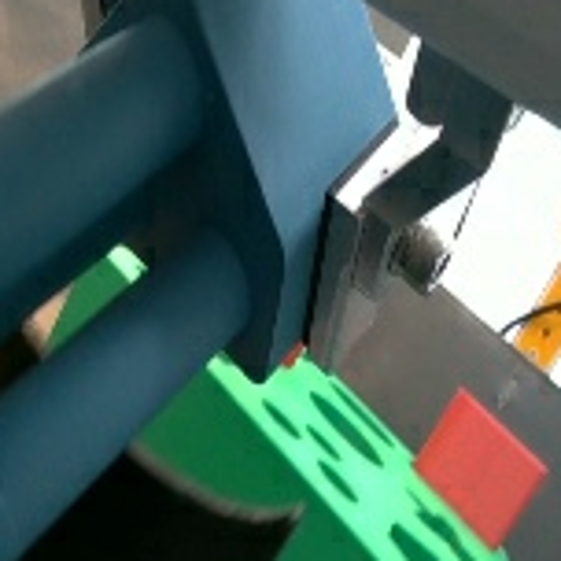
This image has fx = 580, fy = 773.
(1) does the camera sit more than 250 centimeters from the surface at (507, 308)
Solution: no
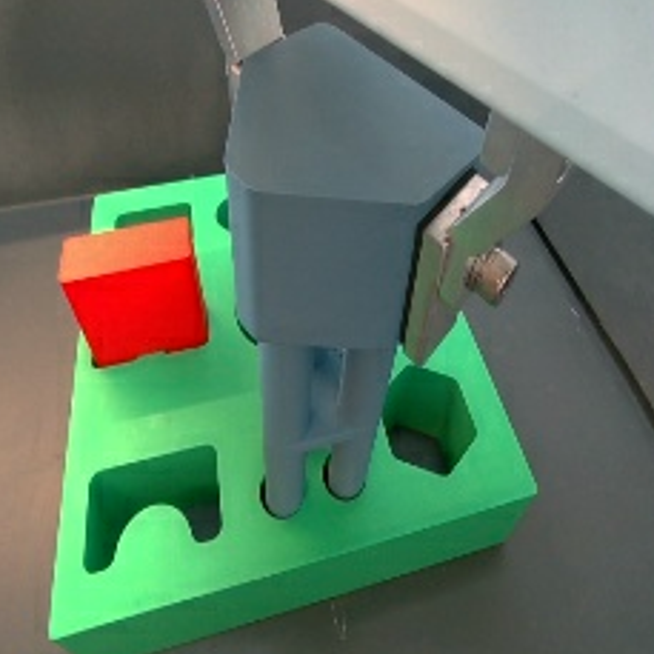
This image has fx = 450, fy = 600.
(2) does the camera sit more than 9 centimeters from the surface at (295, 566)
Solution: yes
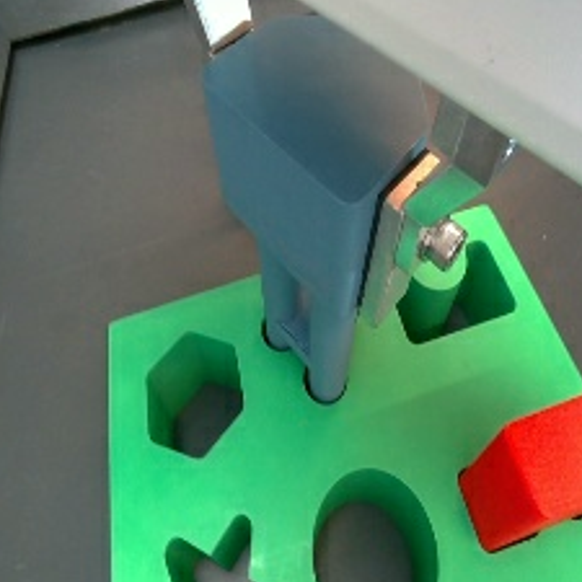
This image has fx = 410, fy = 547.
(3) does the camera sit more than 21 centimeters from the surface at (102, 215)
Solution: yes
